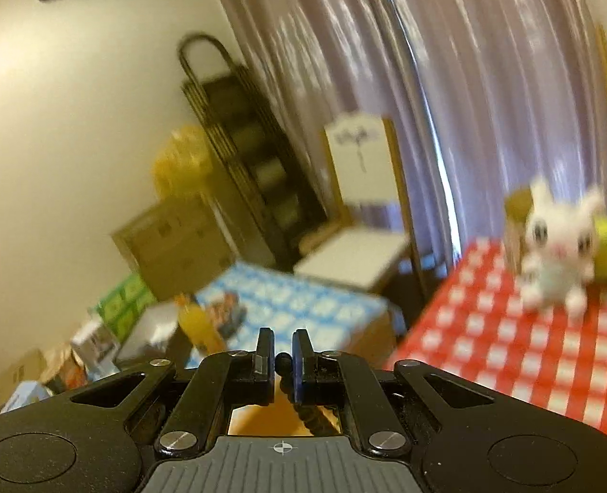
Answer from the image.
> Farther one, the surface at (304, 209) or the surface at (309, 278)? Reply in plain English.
Of the surface at (304, 209) and the surface at (309, 278), the one farther from the camera is the surface at (304, 209).
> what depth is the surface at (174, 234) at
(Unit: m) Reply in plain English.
From where the picture was taken, the surface at (174, 234) is about 1.43 m away.
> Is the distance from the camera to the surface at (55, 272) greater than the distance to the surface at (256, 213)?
No.
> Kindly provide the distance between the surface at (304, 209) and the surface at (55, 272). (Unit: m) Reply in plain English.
The Euclidean distance from the surface at (304, 209) to the surface at (55, 272) measures 1.57 m.
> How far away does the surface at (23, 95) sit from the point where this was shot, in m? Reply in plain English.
From the viewpoint of this photo, the surface at (23, 95) is 1.28 m away.
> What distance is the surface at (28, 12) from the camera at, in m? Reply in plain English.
Measured from the camera, the surface at (28, 12) is 1.19 m away.
